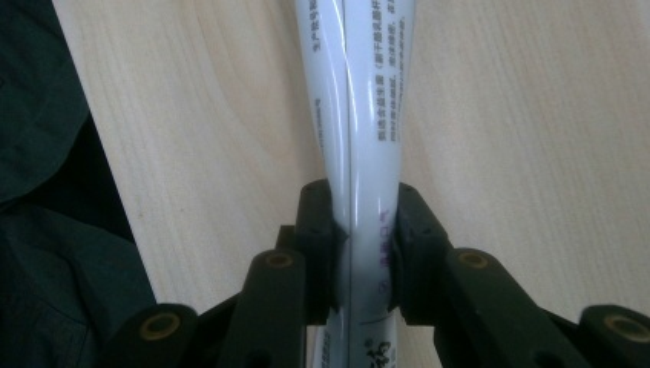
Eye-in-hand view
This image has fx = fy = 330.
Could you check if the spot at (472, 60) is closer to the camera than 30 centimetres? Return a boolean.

true

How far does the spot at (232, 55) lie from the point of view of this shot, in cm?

approx. 11.7 centimetres

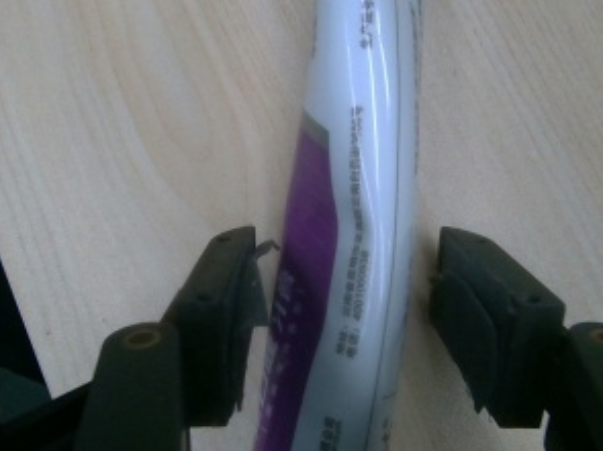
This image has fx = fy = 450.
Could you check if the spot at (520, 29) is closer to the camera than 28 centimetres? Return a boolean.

true

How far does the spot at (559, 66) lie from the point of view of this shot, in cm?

approx. 11.4 centimetres

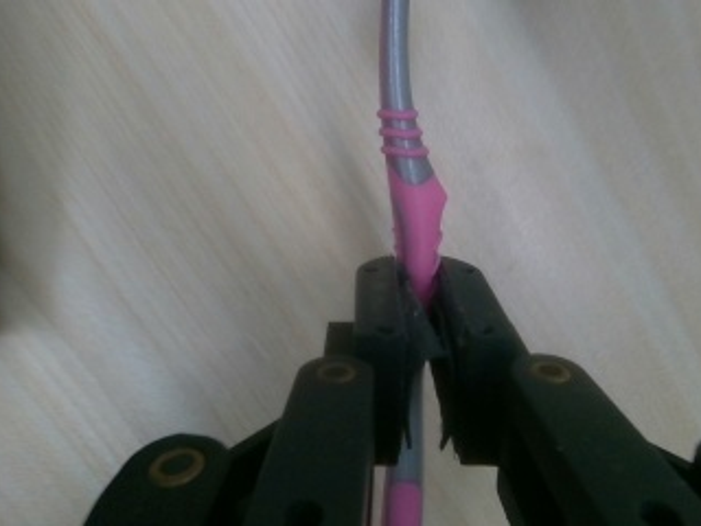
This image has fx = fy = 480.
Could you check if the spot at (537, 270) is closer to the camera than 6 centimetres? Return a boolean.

false

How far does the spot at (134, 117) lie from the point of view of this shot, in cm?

approx. 13.2 centimetres

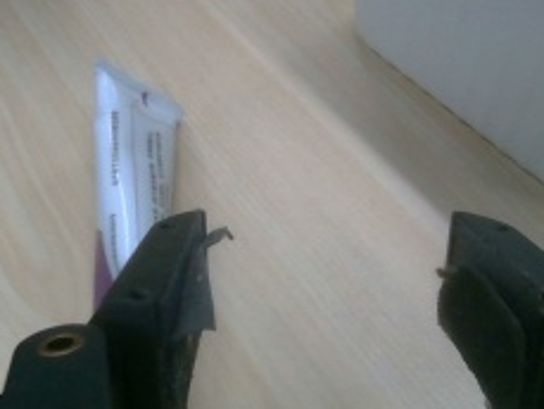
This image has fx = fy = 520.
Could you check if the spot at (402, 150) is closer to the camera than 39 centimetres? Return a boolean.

true

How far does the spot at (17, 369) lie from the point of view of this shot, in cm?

approx. 6.1 centimetres

